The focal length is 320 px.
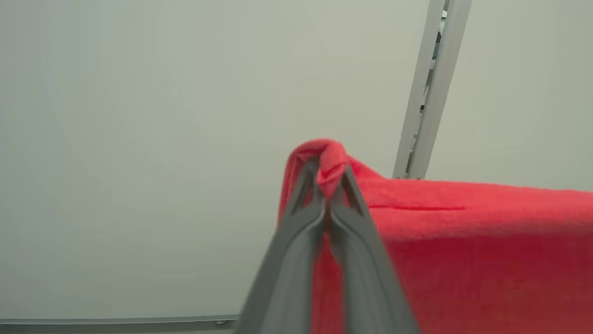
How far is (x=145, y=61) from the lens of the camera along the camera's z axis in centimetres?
54.9

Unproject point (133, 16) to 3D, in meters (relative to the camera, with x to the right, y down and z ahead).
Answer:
(-0.271, -0.250, 0.516)

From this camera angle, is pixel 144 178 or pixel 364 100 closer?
pixel 364 100

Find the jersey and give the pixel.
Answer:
[516, 265]

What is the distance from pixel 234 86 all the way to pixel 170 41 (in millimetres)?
128

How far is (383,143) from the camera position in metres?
0.643

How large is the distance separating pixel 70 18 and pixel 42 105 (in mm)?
172

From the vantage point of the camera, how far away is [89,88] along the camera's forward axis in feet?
1.856

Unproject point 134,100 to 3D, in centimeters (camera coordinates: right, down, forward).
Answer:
(-29.5, -12.3, 58.0)

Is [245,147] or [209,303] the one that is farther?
[209,303]

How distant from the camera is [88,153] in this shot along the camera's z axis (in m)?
0.620

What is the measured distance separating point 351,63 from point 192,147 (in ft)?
1.141

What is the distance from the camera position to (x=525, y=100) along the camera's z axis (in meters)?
0.606

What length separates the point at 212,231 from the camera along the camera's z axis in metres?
0.717

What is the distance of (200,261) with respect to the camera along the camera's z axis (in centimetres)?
75.1

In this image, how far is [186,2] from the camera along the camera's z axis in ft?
1.675

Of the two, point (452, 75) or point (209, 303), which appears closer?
point (452, 75)

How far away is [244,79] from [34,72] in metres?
0.363
